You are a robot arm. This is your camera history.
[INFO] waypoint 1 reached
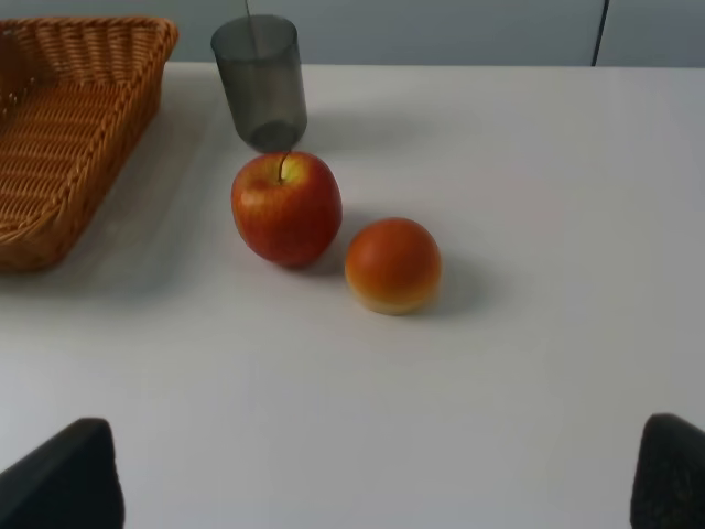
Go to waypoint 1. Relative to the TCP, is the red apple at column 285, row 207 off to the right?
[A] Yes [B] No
B
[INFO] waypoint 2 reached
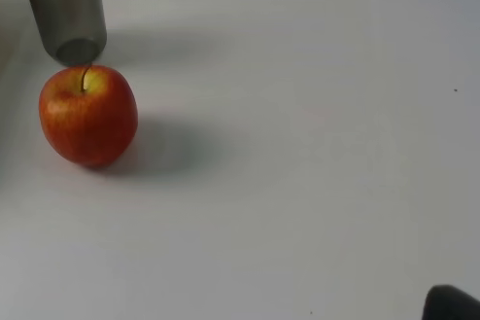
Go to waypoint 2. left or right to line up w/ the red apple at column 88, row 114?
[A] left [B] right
A
